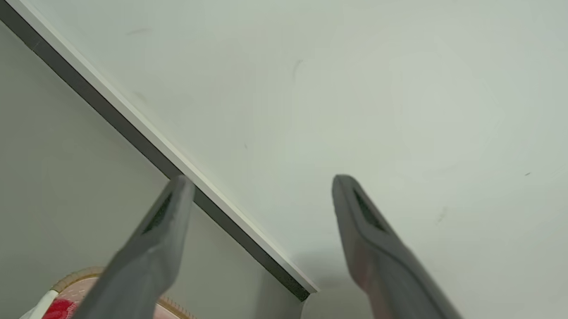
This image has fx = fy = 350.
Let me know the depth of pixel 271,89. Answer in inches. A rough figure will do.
24 inches
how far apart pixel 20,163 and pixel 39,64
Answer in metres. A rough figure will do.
0.21 metres
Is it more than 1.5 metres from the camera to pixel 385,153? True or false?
False
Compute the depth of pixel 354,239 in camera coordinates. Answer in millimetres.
89 millimetres
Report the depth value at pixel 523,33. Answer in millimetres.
515 millimetres
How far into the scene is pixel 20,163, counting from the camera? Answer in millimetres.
486 millimetres
